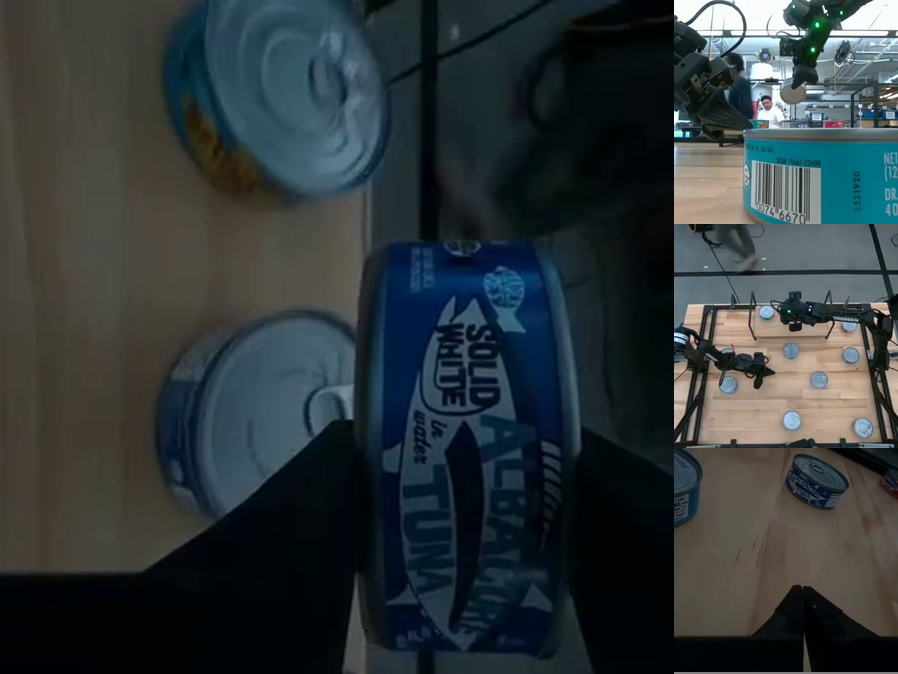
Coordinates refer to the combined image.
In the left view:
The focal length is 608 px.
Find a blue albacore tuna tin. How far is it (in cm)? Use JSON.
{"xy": [463, 450], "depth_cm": 8.6}
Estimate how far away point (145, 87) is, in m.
0.22
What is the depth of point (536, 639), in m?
0.09
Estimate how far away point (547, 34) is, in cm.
206.4
